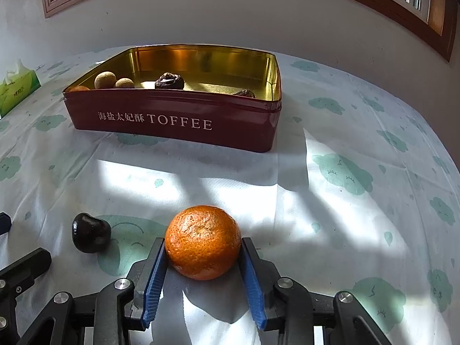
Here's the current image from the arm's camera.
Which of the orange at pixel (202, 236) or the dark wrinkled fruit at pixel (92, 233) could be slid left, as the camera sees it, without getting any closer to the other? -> the dark wrinkled fruit
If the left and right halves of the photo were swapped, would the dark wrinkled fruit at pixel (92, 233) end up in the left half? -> no
